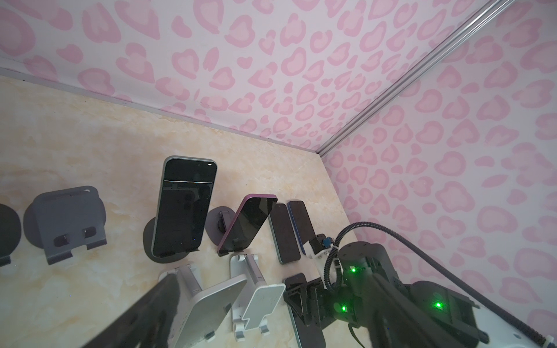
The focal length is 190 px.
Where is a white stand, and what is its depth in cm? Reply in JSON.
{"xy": [256, 302], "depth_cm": 32.0}
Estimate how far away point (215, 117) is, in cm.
57.9
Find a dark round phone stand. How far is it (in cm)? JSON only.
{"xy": [221, 215], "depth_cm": 42.5}
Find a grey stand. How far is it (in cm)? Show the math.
Location: (64, 218)
Opposite edges: (53, 191), (74, 247)
Span in pixels = √((74 - 53)² + (247 - 191)²) = 60 px
True span ≈ 7.6 cm
Depth = focal length × true span / span in pixels = 190 × 7.6 / 60 = 24.1 cm
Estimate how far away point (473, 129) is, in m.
0.561
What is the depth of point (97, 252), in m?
0.285
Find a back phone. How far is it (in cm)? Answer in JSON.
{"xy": [279, 218], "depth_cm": 52.8}
